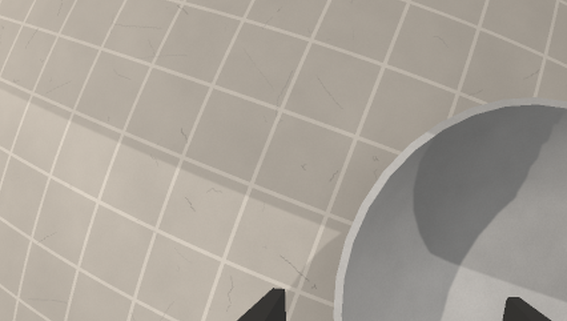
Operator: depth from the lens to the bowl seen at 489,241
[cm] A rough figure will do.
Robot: 18
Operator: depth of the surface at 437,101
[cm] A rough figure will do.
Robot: 20
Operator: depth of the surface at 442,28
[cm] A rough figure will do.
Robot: 20
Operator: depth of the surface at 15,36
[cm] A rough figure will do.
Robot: 25
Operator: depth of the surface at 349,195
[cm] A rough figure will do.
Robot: 20
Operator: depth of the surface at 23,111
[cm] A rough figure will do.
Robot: 24
